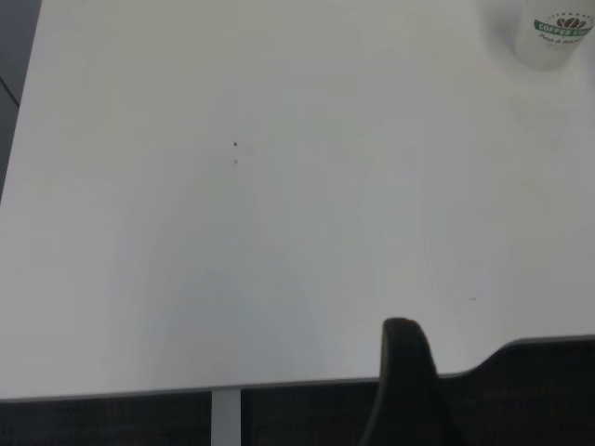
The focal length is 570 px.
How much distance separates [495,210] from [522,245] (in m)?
0.041

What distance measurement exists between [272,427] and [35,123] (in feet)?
3.037

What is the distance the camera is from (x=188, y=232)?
1.757 feet

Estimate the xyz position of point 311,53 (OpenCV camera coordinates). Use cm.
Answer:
(0.9, -19.4, 62.6)

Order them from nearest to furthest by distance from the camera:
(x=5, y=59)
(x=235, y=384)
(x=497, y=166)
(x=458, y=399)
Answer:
(x=235, y=384), (x=497, y=166), (x=5, y=59), (x=458, y=399)

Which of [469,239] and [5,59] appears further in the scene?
[5,59]

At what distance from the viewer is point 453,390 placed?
1332 millimetres

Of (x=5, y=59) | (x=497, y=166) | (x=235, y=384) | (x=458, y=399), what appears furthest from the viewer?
(x=458, y=399)

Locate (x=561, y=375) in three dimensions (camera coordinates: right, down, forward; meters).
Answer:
(0.602, 0.342, 1.342)

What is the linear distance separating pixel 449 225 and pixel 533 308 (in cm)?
10.3

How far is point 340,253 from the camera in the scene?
52.4cm

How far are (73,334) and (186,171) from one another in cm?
18.3

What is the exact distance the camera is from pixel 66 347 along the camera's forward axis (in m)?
0.490

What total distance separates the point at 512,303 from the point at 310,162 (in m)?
0.229

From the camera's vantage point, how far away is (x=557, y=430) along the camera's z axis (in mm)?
1294

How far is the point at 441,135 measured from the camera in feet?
1.898

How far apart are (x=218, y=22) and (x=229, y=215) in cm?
24.5

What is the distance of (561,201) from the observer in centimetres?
54.4

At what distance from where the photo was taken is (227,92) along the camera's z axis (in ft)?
1.987

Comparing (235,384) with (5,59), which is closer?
(235,384)

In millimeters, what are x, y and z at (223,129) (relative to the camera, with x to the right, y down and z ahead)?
(-82, -103, 585)

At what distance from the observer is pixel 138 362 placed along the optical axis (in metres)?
0.483

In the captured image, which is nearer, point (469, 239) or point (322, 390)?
point (469, 239)
